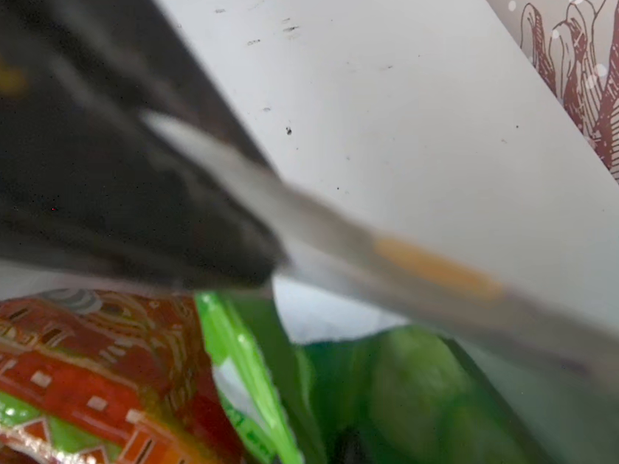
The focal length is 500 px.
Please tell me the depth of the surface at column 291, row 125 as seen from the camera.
381mm.

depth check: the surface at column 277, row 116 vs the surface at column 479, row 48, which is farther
The surface at column 479, row 48.

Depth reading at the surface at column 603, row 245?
402mm.

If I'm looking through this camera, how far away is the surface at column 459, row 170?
399mm.

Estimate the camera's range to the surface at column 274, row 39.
407mm.

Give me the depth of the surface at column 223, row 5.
409mm.

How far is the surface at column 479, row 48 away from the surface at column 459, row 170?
136mm.

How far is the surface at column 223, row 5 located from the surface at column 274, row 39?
52mm.

